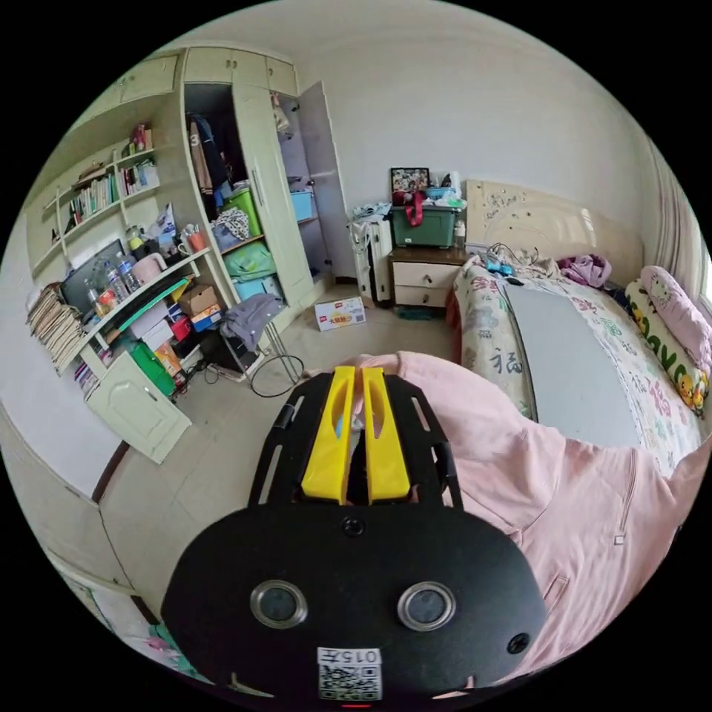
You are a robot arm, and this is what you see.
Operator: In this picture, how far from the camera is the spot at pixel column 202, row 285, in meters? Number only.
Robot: 1.326
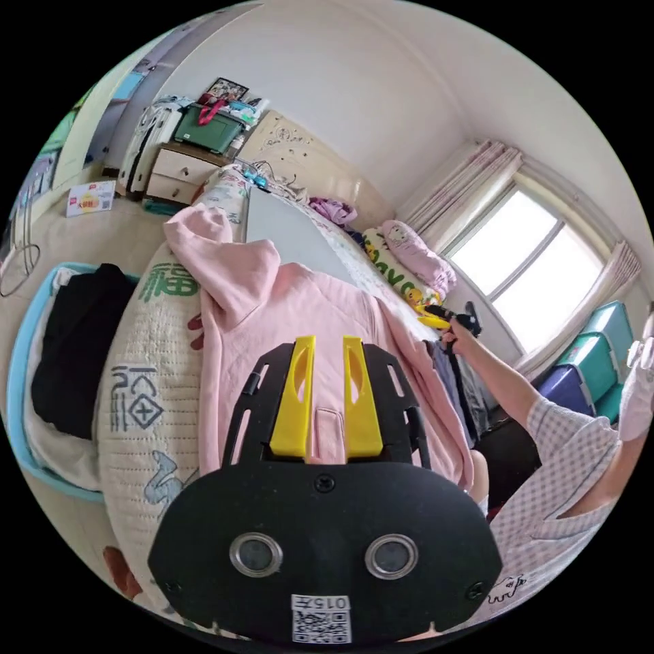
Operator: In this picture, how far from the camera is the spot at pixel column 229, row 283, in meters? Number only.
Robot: 0.299
